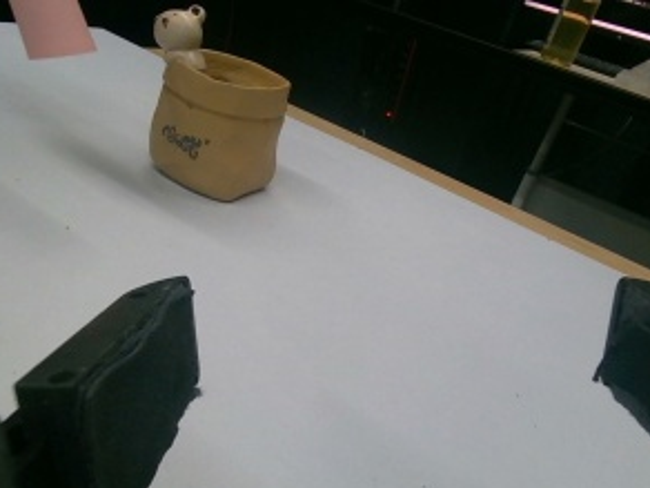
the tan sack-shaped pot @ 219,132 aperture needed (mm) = 80
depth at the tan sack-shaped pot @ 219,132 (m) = 0.29
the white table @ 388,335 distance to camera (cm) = 25
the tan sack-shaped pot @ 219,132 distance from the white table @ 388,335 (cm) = 16
